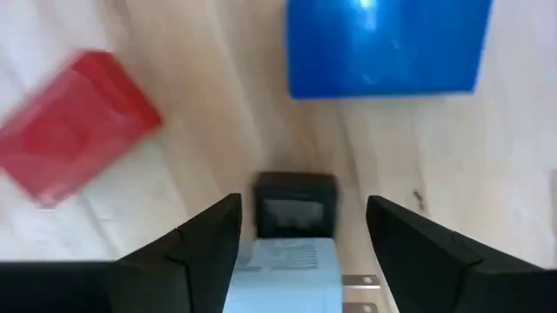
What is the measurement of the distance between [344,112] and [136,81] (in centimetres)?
8.5

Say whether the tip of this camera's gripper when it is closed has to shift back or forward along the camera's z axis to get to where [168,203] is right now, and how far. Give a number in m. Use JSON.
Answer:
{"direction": "forward", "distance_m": 0.022}

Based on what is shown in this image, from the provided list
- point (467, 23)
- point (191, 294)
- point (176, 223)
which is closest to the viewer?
point (191, 294)

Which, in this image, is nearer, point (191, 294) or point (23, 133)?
point (191, 294)

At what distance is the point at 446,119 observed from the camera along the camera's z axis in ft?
0.36

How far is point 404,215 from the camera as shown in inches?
3.35

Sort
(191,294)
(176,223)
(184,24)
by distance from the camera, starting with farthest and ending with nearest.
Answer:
(176,223), (184,24), (191,294)

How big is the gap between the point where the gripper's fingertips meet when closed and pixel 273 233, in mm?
17

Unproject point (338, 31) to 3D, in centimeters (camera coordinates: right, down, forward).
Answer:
(1.9, -3.9, 8.7)

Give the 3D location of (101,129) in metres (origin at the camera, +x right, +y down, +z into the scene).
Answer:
(-0.065, -0.010, 0.103)

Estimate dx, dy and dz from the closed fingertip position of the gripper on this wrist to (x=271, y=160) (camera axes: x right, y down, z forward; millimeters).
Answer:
(-13, -18, 12)

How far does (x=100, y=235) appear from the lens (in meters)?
0.14

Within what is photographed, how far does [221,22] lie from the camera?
0.10m

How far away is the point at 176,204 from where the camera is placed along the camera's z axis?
0.13 metres

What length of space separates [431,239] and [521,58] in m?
0.08

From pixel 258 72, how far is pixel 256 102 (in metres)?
0.01

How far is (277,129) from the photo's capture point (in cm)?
11.6

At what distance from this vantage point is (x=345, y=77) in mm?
92

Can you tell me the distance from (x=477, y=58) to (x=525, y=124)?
0.04 m

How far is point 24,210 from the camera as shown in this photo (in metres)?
0.14

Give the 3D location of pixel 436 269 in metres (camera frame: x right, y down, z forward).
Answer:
(0.037, 0.026, 0.066)

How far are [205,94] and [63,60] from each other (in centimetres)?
5.9

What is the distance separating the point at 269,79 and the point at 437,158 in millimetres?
76

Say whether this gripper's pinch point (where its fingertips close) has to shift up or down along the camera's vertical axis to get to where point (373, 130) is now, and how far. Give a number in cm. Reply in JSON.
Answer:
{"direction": "up", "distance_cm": 3.0}

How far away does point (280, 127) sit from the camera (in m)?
0.12

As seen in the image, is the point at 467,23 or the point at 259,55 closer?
the point at 467,23

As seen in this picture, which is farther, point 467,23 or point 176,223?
point 176,223
